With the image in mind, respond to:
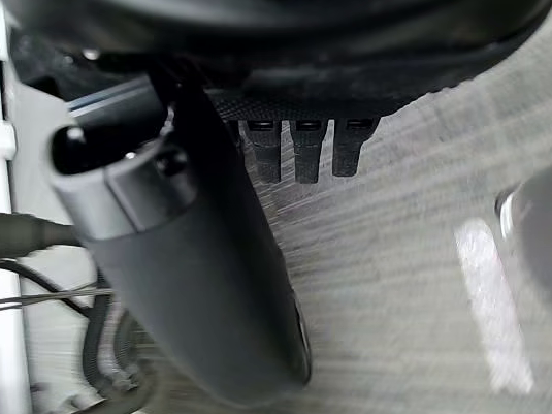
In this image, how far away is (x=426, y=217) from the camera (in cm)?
55.4

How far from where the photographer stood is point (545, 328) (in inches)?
17.45

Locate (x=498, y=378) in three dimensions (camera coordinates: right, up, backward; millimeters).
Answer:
(363, -279, -481)

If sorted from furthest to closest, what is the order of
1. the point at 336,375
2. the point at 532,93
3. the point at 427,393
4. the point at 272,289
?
the point at 336,375, the point at 427,393, the point at 532,93, the point at 272,289

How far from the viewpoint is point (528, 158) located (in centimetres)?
45.6

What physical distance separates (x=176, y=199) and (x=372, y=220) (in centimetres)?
60.9

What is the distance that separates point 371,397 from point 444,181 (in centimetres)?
45.9

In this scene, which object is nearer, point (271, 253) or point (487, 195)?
point (271, 253)

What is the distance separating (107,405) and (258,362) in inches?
26.32

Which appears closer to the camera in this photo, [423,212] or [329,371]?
[423,212]

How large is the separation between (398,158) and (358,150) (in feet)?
1.656

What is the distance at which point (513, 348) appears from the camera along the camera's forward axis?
1.539 ft

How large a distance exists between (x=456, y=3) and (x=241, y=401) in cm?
9.0

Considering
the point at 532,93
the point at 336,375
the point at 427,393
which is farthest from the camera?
the point at 336,375

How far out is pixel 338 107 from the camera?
8.1 centimetres

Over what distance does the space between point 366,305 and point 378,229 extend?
0.159 metres

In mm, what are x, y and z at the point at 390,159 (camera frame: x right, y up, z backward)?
(223, 92, -597)

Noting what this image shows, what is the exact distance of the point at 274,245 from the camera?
0.072 m

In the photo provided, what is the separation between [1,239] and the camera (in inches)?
19.08

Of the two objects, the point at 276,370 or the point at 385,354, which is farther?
the point at 385,354

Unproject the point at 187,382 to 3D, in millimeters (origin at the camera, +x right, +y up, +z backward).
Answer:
(-298, -589, -1046)

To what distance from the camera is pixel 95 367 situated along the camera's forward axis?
585 millimetres

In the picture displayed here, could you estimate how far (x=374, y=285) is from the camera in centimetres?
62.0
